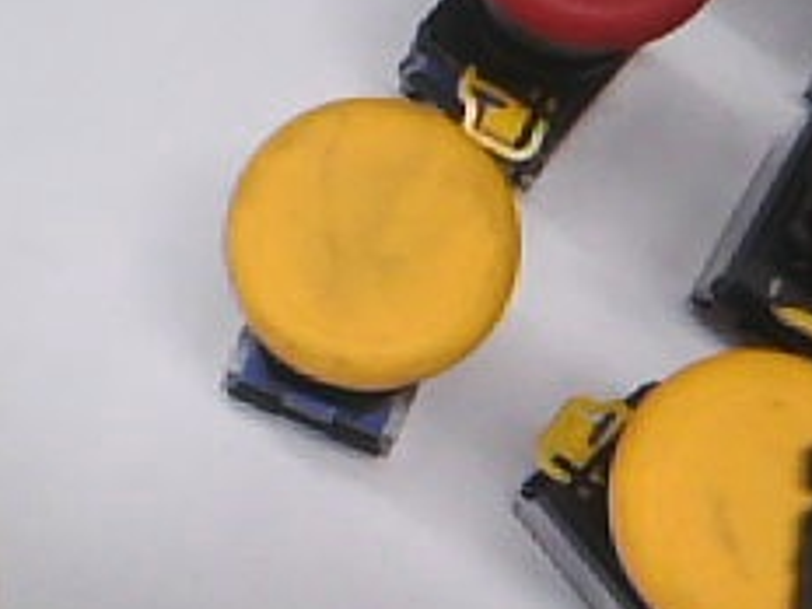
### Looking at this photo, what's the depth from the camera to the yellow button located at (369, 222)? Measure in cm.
21.9 cm

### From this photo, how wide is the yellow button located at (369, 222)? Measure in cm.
3.7 cm

